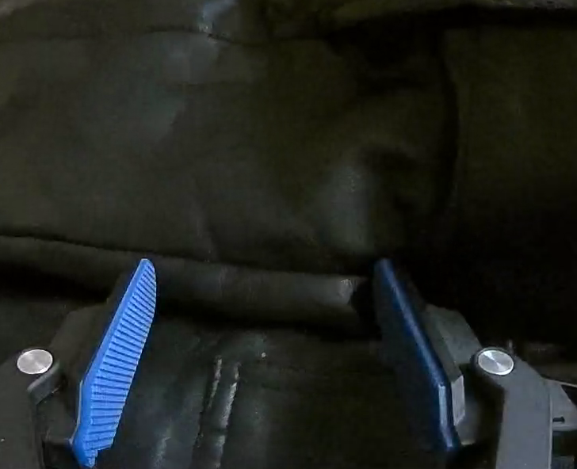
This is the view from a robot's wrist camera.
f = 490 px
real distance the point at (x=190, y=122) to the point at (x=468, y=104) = 8.9 cm
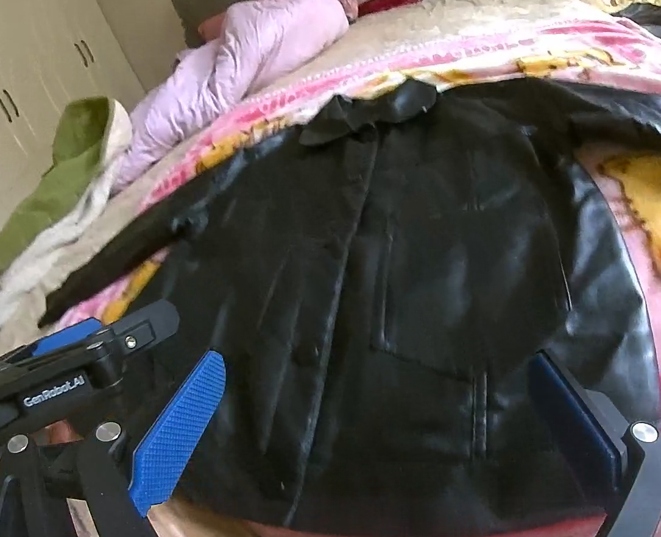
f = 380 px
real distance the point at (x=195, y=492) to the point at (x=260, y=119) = 69.4 cm
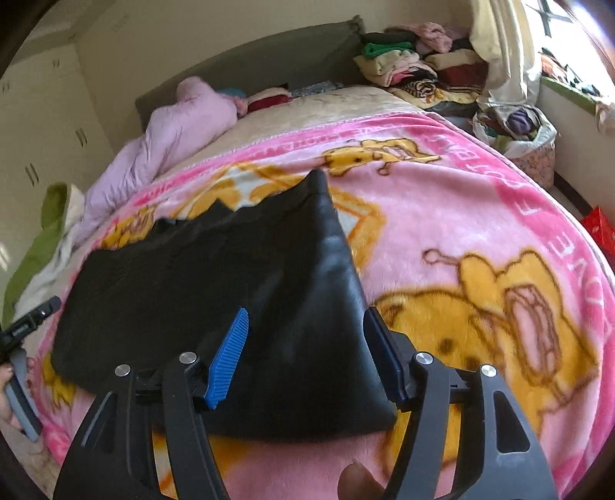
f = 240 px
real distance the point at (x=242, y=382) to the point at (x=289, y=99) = 163.4 cm
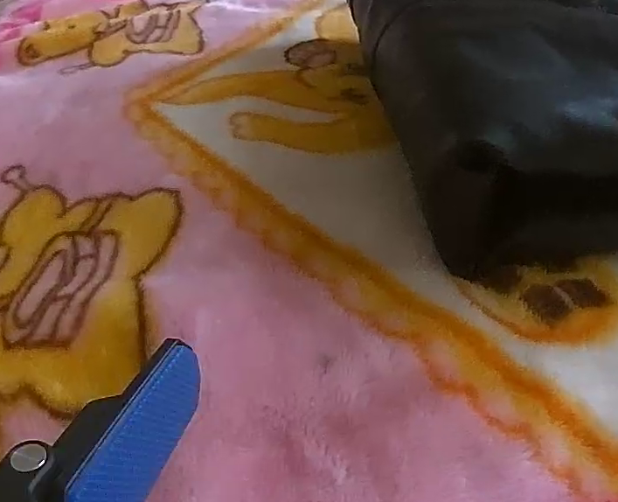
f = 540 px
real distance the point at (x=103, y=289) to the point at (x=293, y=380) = 10.0 cm
